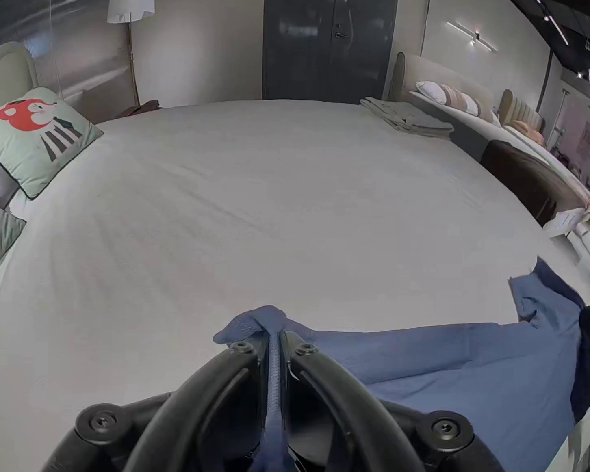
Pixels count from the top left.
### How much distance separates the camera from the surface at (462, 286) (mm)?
About 280mm from the camera.

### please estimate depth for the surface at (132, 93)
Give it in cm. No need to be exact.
About 159cm from the camera.

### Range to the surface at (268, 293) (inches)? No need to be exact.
Close to 10in.

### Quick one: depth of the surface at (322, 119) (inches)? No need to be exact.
About 28in from the camera.

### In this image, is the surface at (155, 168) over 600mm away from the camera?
No.

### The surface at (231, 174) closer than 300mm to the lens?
No.

